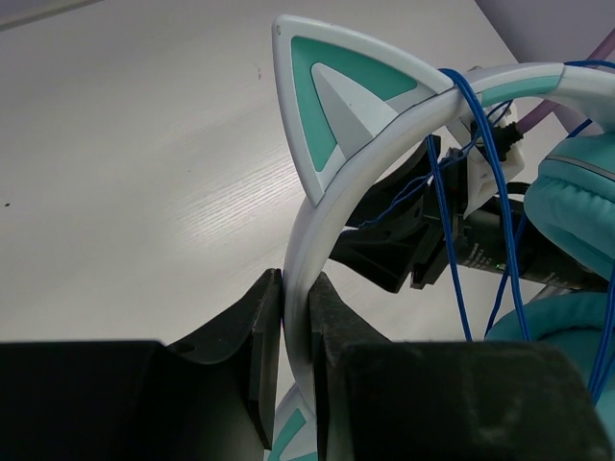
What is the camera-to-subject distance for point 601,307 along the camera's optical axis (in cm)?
17.3

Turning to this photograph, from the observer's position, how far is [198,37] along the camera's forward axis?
0.540 metres

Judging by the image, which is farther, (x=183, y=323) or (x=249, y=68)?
(x=249, y=68)

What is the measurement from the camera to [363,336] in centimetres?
8.2

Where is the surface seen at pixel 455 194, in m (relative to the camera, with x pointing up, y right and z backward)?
(0.028, 0.097, -0.249)

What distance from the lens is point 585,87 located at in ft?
0.360

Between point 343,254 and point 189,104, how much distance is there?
34.2 centimetres

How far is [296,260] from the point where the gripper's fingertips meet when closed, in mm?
30

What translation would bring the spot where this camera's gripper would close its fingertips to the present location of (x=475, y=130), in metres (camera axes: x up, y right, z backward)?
(0.073, 0.095, -0.051)

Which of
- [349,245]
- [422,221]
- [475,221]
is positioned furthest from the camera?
[349,245]

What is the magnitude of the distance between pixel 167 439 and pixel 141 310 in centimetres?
44.8

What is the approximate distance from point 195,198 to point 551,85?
1.443 ft

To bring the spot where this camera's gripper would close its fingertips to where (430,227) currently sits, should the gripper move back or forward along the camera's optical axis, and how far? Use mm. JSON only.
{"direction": "forward", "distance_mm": 95}

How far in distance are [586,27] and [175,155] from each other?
654 millimetres

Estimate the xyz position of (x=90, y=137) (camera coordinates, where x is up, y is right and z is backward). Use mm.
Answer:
(125, -279, -473)

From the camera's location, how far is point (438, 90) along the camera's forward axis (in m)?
0.107

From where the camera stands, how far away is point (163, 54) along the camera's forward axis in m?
0.521

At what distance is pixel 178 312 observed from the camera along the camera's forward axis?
0.454m

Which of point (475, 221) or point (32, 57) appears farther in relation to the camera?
point (32, 57)

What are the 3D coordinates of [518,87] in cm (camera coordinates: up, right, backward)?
(4.3, 6.0, -10.8)

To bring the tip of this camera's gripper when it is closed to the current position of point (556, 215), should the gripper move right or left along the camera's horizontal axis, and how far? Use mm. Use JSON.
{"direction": "right", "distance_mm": 97}

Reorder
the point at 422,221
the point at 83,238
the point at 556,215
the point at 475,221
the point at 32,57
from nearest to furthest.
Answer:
1. the point at 556,215
2. the point at 422,221
3. the point at 475,221
4. the point at 83,238
5. the point at 32,57

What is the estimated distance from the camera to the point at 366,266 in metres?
0.310

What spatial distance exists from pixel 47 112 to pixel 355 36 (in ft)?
1.675

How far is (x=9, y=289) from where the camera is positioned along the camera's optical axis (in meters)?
0.415

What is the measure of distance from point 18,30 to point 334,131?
0.581 meters

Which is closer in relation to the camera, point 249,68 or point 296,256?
point 296,256
